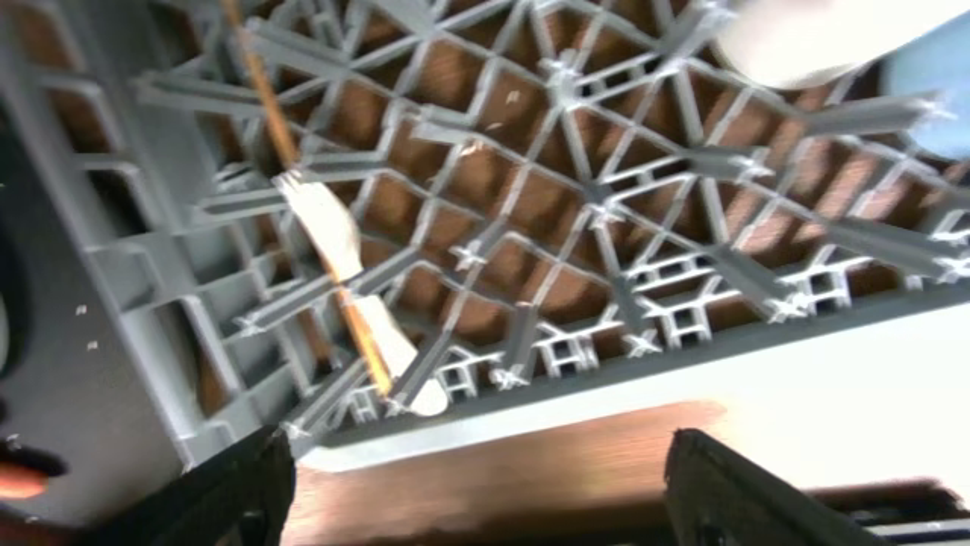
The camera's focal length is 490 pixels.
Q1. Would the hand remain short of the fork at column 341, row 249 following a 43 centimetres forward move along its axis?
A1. no

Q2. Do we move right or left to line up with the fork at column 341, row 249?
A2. left

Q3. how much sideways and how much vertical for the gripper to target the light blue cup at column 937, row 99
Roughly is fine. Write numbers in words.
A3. fourteen centimetres to the right, then six centimetres up

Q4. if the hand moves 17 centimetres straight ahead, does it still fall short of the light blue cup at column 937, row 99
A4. no

